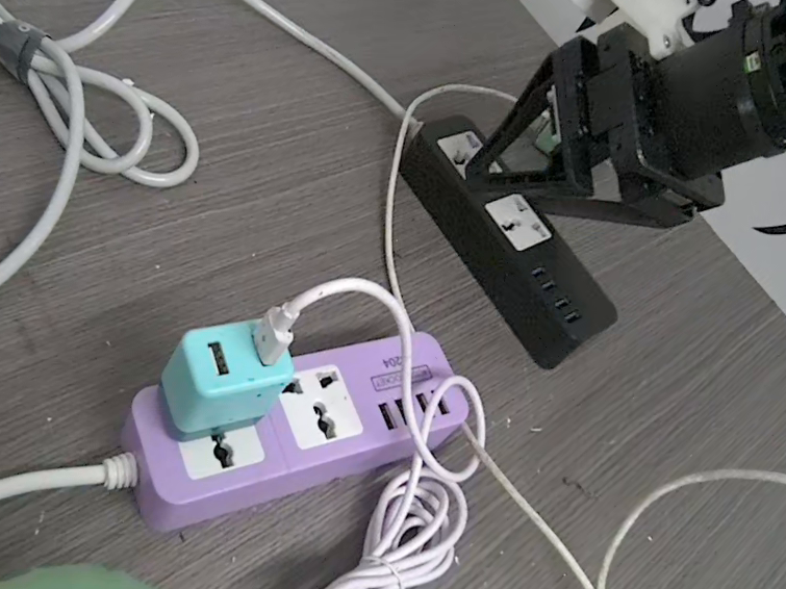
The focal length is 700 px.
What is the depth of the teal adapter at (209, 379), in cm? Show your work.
Actual size ≈ 5.0 cm
Opposite edges: (161, 390), (292, 362)
Size in pixels = √((292 − 161)² + (390 − 362)²) = 134 px
Depth = focal length × actual size ÷ size in pixels = 700 × 5.0 ÷ 134 = 26.1 cm
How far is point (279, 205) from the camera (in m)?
0.404
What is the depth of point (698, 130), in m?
0.308
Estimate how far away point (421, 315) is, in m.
0.400
